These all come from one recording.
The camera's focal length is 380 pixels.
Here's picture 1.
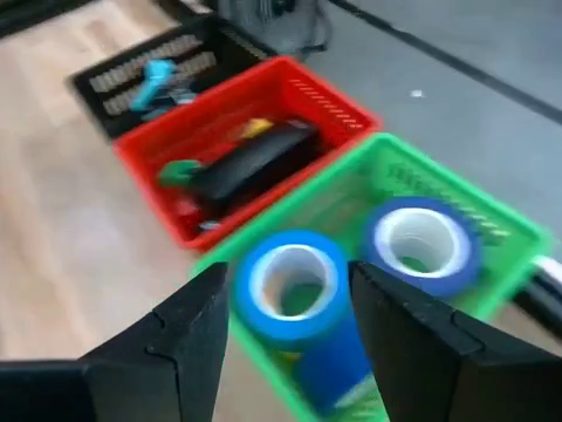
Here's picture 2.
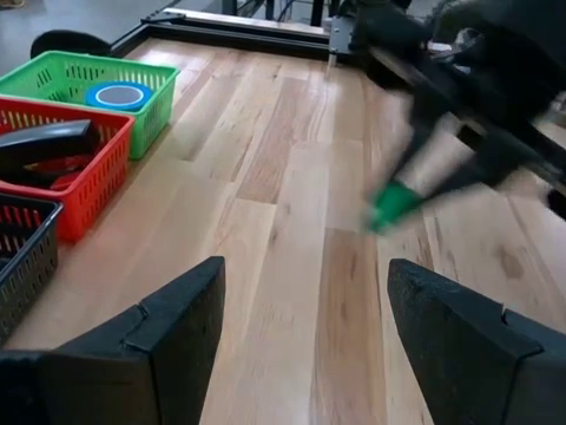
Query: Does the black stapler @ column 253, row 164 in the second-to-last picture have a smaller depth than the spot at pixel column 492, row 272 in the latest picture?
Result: Yes.
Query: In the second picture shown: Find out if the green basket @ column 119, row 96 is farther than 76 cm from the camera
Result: No.
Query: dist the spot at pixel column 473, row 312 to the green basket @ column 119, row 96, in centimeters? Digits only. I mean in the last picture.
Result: 37.3
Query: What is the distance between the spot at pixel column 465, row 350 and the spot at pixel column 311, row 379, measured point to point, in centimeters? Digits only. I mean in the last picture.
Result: 17.1
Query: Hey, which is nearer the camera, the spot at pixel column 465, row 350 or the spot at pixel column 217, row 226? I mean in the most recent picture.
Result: spot at pixel column 465, row 350
